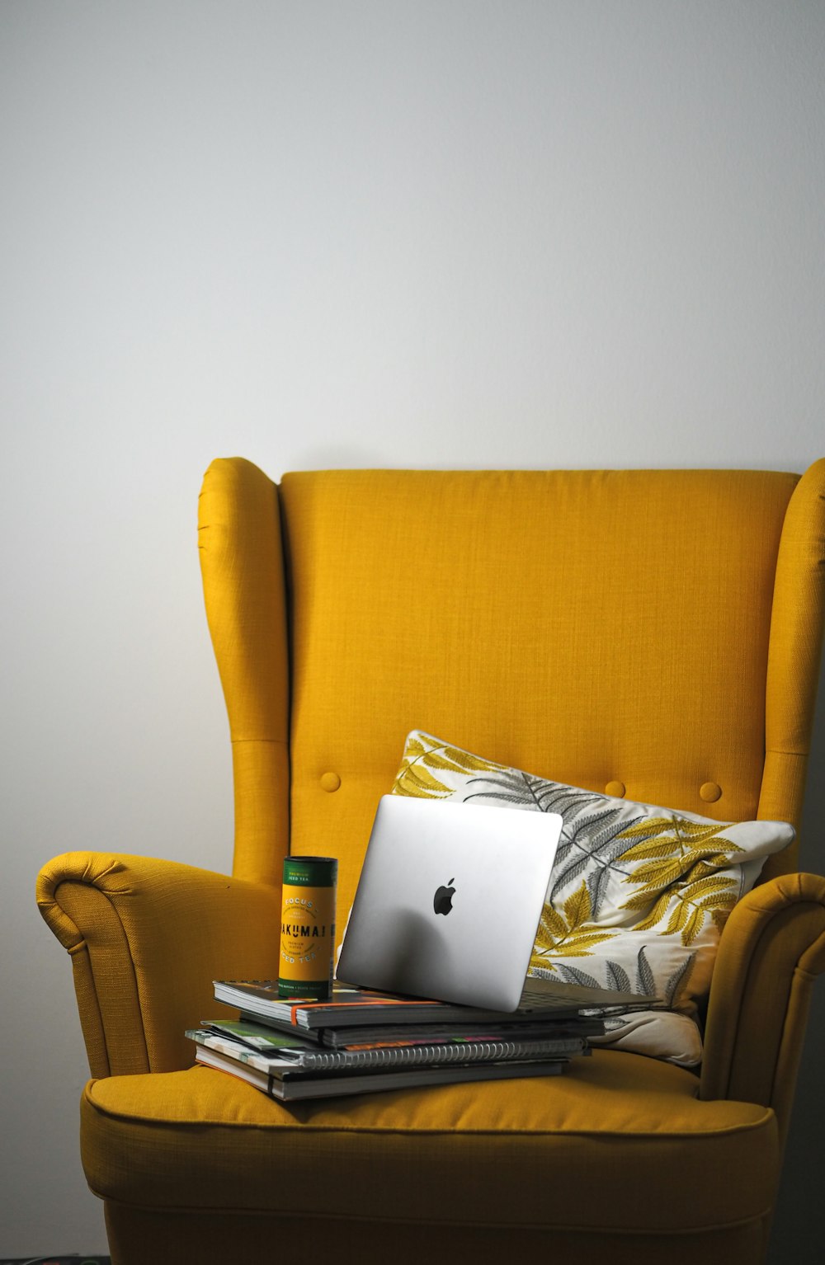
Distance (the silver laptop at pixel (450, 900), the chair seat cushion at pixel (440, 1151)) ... 0.23 metres
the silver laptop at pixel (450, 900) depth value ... 1.61 metres
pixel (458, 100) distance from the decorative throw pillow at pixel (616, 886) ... 1.26 metres
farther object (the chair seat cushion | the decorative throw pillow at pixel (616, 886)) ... the decorative throw pillow
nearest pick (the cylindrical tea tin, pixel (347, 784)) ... the cylindrical tea tin
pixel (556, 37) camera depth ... 2.53 metres
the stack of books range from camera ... 1.55 metres
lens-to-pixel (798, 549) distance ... 2.13 metres
